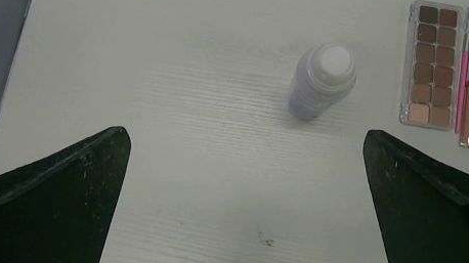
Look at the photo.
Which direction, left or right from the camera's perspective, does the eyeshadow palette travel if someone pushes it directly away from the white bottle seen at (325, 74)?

Right

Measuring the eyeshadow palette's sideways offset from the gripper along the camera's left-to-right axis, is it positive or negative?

Positive

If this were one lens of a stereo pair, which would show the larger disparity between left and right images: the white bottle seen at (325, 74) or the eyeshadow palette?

The white bottle

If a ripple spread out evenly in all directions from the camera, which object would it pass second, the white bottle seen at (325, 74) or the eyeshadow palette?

The eyeshadow palette

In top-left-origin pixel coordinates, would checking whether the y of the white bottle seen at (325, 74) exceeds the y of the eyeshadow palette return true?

Yes

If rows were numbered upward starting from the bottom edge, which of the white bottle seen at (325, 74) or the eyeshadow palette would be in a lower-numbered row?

The white bottle

